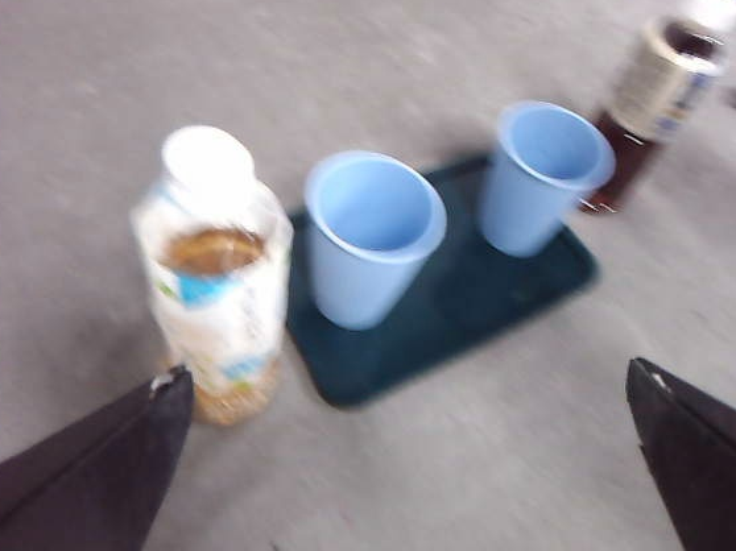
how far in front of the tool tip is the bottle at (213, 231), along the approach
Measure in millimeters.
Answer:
138 mm
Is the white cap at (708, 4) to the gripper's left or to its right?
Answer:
Right
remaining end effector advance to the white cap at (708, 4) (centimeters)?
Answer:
35.0 cm
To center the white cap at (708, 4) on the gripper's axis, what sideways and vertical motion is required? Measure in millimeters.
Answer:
208 mm to the right, 75 mm up
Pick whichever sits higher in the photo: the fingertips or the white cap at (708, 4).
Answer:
The white cap at (708, 4)
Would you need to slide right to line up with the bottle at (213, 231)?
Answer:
Nope
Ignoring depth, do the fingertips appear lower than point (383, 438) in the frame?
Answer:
Nope
